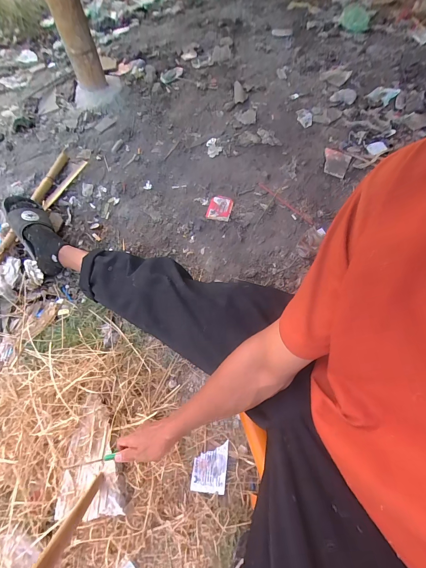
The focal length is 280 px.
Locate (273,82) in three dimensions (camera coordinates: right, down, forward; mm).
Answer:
(271, -906, 1274)

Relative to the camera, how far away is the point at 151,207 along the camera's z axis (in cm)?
94.6

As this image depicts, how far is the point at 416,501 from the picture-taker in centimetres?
22.0

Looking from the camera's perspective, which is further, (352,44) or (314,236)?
(352,44)

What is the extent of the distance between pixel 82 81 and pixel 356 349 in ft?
5.460

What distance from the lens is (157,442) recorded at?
1.591 ft

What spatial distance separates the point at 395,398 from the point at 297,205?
81.0 cm

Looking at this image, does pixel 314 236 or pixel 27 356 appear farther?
pixel 314 236

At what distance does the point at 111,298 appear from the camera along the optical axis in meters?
0.659

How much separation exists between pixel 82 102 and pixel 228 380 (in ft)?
5.111

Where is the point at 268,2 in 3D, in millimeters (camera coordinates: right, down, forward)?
(290, -1472, 1481)

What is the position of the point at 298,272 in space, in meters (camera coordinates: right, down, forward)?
(0.256, -0.034, 0.850)

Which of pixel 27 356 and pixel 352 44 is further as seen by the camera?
pixel 352 44

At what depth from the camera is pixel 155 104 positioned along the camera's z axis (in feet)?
4.381

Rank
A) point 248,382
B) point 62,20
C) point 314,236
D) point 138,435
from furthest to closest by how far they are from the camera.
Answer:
point 62,20 → point 314,236 → point 138,435 → point 248,382

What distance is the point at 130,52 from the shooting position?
1.701 meters

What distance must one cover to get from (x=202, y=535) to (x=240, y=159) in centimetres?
107.9

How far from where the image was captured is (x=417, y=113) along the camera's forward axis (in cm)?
116.1

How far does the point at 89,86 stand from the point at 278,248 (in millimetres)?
1248

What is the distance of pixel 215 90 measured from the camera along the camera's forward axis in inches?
50.34

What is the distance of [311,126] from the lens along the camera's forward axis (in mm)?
1124

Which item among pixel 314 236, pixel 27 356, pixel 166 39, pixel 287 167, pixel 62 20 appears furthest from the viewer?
pixel 166 39

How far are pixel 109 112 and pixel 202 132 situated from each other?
18.53 inches
